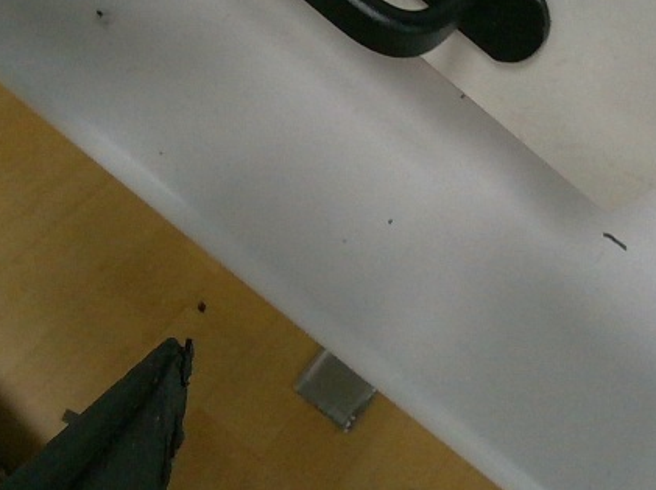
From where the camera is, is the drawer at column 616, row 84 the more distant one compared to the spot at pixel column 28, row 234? No.
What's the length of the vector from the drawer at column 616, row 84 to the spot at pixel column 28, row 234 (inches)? About 41.9 inches.
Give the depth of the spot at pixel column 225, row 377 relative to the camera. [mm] About 1050 millimeters.
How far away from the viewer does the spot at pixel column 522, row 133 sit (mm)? About 196 millimeters.
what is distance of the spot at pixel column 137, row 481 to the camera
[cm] About 8.8 centimeters.
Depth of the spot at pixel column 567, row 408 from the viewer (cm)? About 30.6 centimeters.
